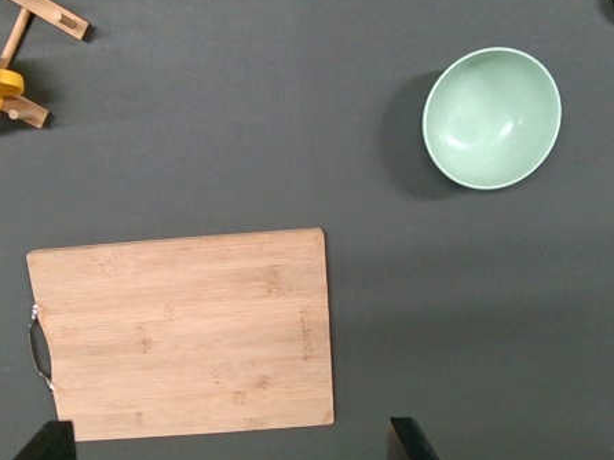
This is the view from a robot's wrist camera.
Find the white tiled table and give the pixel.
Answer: can't see any white tiled table
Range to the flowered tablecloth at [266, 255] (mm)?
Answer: flowered tablecloth not found
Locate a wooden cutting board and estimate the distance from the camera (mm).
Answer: [181, 332], 599 millimetres
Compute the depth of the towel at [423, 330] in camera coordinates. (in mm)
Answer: no towel visible
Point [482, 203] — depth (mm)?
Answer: 608
